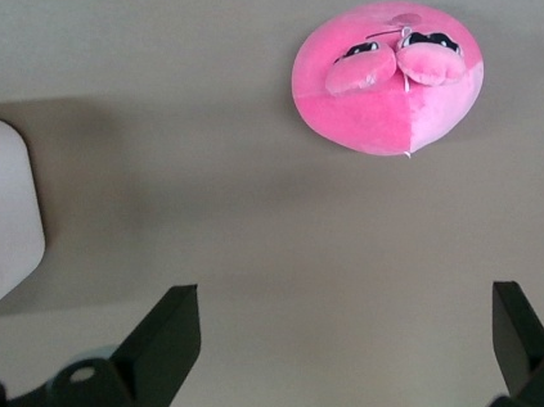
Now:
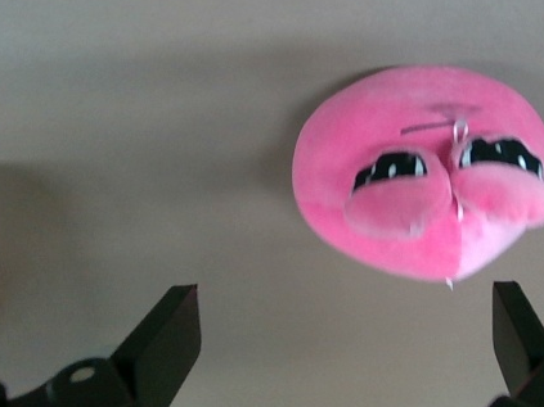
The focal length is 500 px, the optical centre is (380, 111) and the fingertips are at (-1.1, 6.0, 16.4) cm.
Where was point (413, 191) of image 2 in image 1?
[368, 57]
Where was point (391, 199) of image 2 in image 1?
[358, 64]
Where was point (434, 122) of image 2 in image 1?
[389, 30]
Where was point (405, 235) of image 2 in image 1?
[364, 83]
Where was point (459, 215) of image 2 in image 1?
[406, 87]
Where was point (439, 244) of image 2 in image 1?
[394, 113]
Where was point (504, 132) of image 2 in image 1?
[436, 31]
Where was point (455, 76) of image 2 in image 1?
[407, 5]
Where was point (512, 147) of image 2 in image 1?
[438, 36]
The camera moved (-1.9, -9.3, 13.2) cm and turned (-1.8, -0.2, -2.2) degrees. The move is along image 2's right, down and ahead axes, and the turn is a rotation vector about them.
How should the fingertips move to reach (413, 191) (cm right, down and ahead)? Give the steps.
Match in image 1: (368, 57)
Lens distortion: small
Without the rotation = (368, 57) rotated by (1.8, 0.2, 2.2) degrees = (372, 41)
Parallax in y = 41 − 191 = -150 px
Pixels from centre = 41 − 111 = -70 px
Depth = (focal length × move down − pixels from centre × move ahead) ÷ parallax = (500 × (-9.3) − (-70) × 13.2) ÷ (-150) = (-4650 − (-924)) ÷ (-150) = -3726 ÷ (-150) = 24.8 cm
Right of the camera = (x − centre x) × depth ÷ focal length = (413 − 380) × 24.8 ÷ 500 = 1.6 cm
Down from the camera = (y − centre y) × depth ÷ focal length = (191 − 111) × 24.8 ÷ 500 = 4.0 cm
From the fingertips = (right, down, depth) − fingertips = (1.6, 4.0, 24.8) − (-1.1, 6.0, 16.4) = (2.7, -2.0, 8.4) cm
If I closed now, would that point be between the fingertips? no
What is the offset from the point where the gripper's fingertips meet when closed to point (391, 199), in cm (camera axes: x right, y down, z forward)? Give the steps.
Match in image 1: (358, 64)
Lens distortion: small
Without the rotation = (358, 64) rotated by (1.8, 0.2, 2.2) degrees = (362, 47)
Parallax in y = 47 − 199 = -152 px
Pixels from centre = 47 − 111 = -64 px
Depth = (focal length × move down − pixels from centre × move ahead) ÷ parallax = (500 × (-9.3) − (-64) × 13.2) ÷ (-152) = (-4650 − (-844.8)) ÷ (-152) = -3805.2 ÷ (-152) = 25.0 cm
Right of the camera = (x − centre x) × depth ÷ focal length = (391 − 380) × 25.0 ÷ 500 = 0.6 cm
Down from the camera = (y − centre y) × depth ÷ focal length = (199 − 111) × 25.0 ÷ 500 = 4.4 cm
From the fingertips = (right, down, depth) − fingertips = (0.6, 4.4, 25.0) − (-1.1, 6.0, 16.4) = (1.7, -1.6, 8.6) cm
If I closed now, would that point be between the fingertips? no
